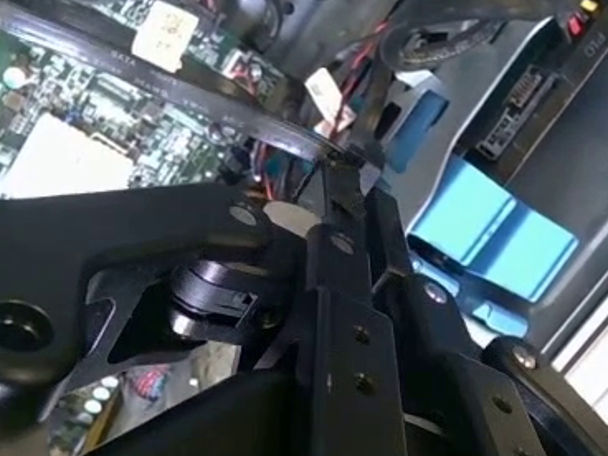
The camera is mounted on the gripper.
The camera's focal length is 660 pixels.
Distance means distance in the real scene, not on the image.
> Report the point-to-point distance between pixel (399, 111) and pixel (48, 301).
about 18.4 centimeters
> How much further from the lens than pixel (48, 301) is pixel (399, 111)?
about 16.5 centimeters
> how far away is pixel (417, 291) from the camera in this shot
about 12.2 centimeters
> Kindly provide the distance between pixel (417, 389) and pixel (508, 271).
about 11.4 centimeters
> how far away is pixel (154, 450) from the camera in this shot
about 6.9 centimeters
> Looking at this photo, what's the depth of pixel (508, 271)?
about 20.7 centimeters
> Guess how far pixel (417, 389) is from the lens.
about 10.3 centimeters
